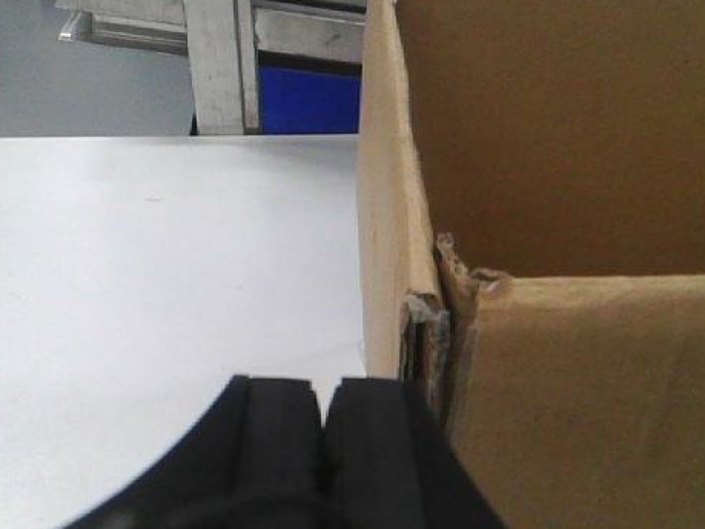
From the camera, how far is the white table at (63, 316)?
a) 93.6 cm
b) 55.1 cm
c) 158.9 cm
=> b)
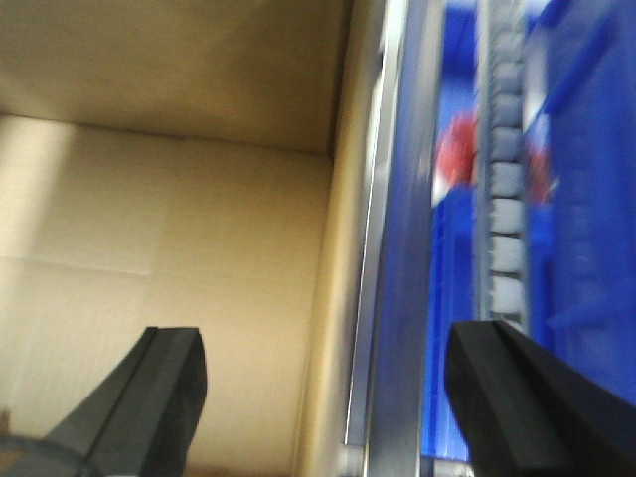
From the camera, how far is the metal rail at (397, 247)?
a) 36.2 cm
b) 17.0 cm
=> a)
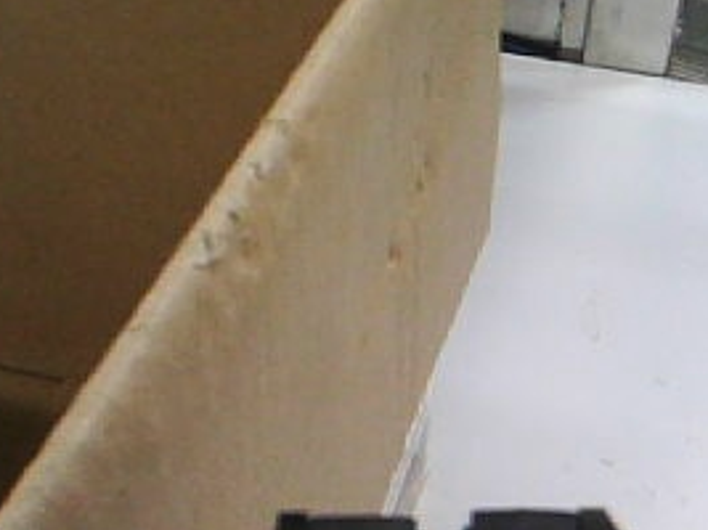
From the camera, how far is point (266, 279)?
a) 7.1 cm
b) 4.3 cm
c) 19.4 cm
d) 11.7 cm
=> c)
